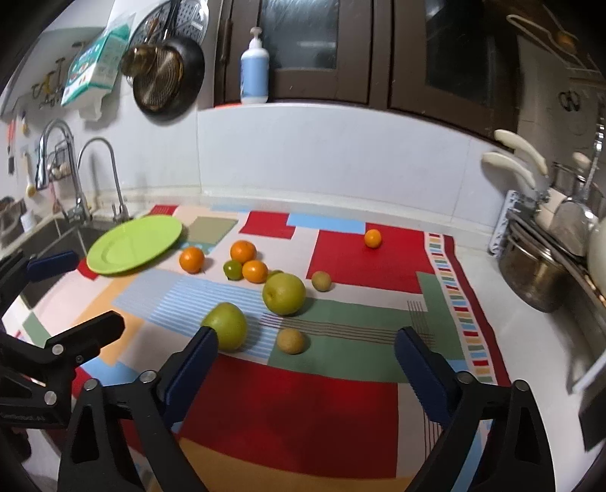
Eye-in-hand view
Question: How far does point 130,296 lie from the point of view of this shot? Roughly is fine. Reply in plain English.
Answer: Looking through the camera, point 130,296 is about 11 inches away.

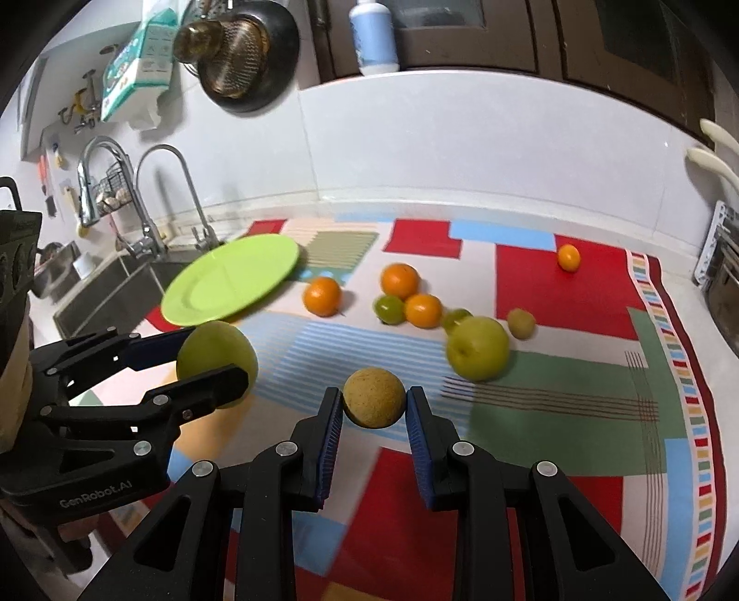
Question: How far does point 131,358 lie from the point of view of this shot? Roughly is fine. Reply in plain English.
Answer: Looking through the camera, point 131,358 is about 5 inches away.

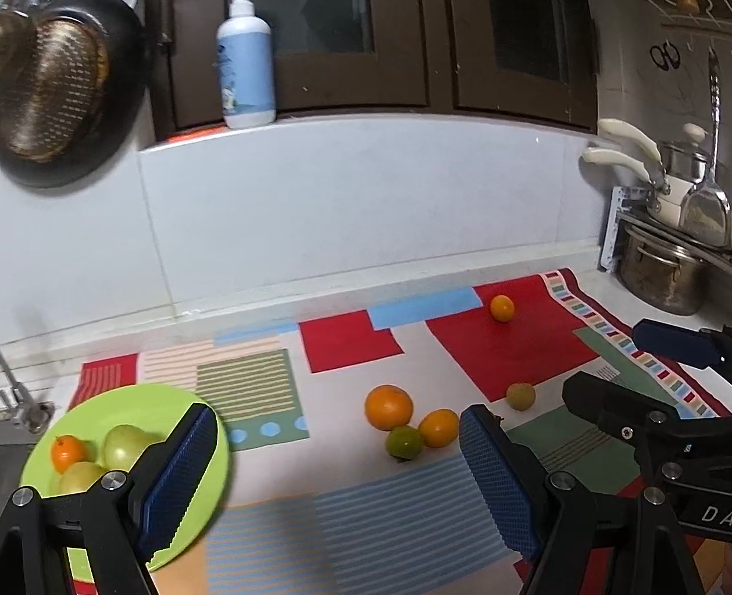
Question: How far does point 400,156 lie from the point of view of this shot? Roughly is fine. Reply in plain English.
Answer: Looking through the camera, point 400,156 is about 16 inches away.

